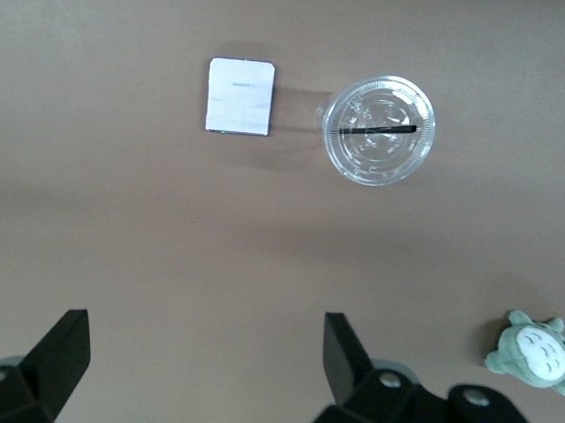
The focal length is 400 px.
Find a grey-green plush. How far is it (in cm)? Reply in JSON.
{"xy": [529, 349], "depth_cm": 50.5}
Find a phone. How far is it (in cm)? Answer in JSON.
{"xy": [242, 96], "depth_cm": 46.8}
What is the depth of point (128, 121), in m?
0.488
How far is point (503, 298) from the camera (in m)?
0.547
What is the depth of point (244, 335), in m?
0.554
